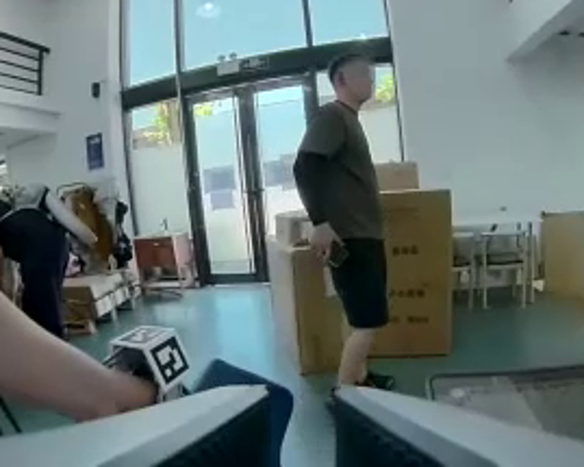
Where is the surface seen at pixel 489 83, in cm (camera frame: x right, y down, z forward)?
(207.0, -158.6, 297.2)

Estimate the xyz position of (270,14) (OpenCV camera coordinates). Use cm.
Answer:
(-27.5, -266.0, 356.6)

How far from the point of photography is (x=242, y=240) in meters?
4.10

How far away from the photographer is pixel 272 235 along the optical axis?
254.7 centimetres

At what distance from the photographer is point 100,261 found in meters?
3.61

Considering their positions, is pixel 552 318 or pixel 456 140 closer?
pixel 552 318

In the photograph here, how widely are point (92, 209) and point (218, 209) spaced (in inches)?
61.42

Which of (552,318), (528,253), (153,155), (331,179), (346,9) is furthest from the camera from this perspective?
(153,155)

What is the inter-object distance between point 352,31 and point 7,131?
4.61m

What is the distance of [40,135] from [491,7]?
602.7cm

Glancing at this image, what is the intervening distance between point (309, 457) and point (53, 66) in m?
5.55

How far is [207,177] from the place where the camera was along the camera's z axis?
159.88 inches

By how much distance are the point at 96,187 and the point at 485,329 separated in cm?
445.7

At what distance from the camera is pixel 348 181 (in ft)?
4.53

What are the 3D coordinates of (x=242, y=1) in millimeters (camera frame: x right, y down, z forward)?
(-637, -2901, 3603)

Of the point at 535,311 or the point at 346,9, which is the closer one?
the point at 535,311

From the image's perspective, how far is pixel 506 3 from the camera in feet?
9.02

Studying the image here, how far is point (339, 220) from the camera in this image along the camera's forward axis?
1.37 m

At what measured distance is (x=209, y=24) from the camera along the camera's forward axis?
3722 mm

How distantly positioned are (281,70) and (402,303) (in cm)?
295.8

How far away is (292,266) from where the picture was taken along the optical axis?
6.204ft

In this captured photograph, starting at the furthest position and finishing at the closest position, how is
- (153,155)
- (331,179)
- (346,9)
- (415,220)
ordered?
(153,155), (346,9), (415,220), (331,179)

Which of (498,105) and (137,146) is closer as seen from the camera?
(498,105)
